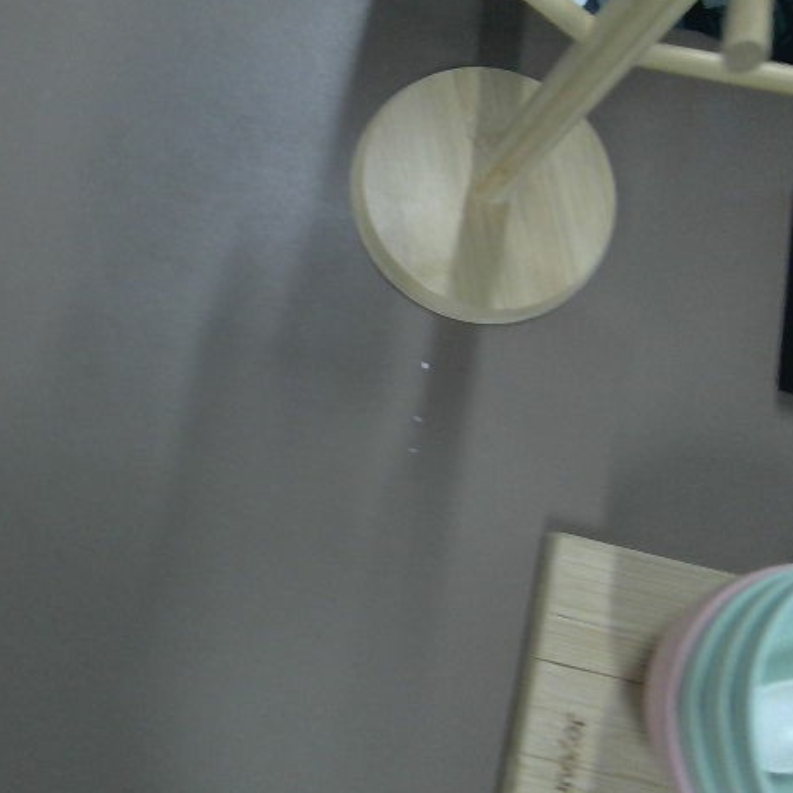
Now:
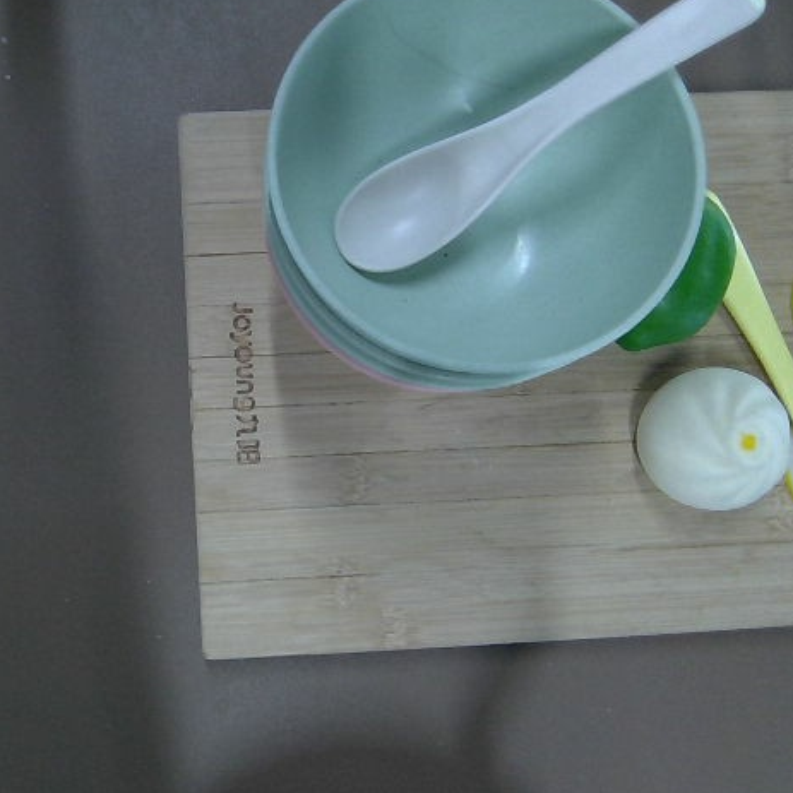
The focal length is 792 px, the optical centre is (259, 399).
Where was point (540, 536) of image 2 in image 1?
out of view
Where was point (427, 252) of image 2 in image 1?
out of view
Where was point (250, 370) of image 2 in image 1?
[570, 780]
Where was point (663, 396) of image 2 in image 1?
out of view
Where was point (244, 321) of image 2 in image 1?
[575, 732]
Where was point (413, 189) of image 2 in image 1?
out of view
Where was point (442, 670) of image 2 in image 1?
out of view
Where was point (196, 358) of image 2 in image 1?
[527, 755]
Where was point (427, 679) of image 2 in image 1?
out of view
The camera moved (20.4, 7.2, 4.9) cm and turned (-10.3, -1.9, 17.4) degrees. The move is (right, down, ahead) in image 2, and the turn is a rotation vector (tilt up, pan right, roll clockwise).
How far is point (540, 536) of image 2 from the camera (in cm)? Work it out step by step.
Same point in image 1: out of view, so can't triangulate
Depth by eye ≈ 35.1 cm
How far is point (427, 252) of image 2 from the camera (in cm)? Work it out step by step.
Same point in image 1: out of view, so can't triangulate
Depth by eye ≈ 28.4 cm
